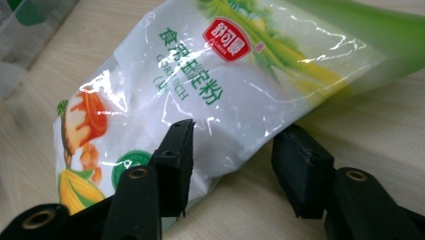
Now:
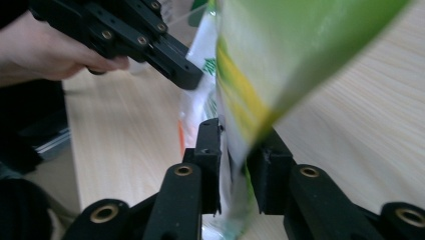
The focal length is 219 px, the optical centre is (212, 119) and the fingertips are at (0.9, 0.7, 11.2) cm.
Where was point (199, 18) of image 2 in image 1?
[34, 11]
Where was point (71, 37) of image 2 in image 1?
out of view
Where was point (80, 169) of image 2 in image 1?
out of view
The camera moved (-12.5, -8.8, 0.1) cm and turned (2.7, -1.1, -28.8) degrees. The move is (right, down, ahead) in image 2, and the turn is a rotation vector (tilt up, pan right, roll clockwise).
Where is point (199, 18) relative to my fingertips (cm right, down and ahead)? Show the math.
Same point in image 1: (34, 11)
Lens distortion: small
Corrected for the turn = (34, 11) rotated by (-2.7, 1.1, 28.8) degrees = (114, -43)
Parallax in x = 114 − 199 = -85 px
Pixels from centre = 114 − 212 = -98 px
Depth = (focal length × move right − pixels from centre × move ahead) / parallax = (219 × (-12.5) − (-98) × 0.1) / (-85) = (-2737.5 − (-9.8)) / (-85) = -2727.7 / (-85) = 32.1 cm
Right of the camera ≈ -1.8 cm
Down from the camera ≈ -15.0 cm
Offset = (right, down, depth) − fingertips = (-1.8, -15.0, 32.1) − (0.9, 0.7, 11.2) = (-2.7, -15.7, 20.9) cm
Is that point where the fingertips would close? no
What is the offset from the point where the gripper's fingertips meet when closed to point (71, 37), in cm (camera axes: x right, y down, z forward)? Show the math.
Same point in image 1: out of view, so can't triangulate
Depth ≈ 15.9 cm
Right of the camera ≈ -10.3 cm
Down from the camera ≈ -6.1 cm
Offset = (right, down, depth) − fingertips = (-10.3, -6.1, 15.9) − (0.9, 0.7, 11.2) = (-11.2, -6.8, 4.7) cm
Is that point where the fingertips would close? no
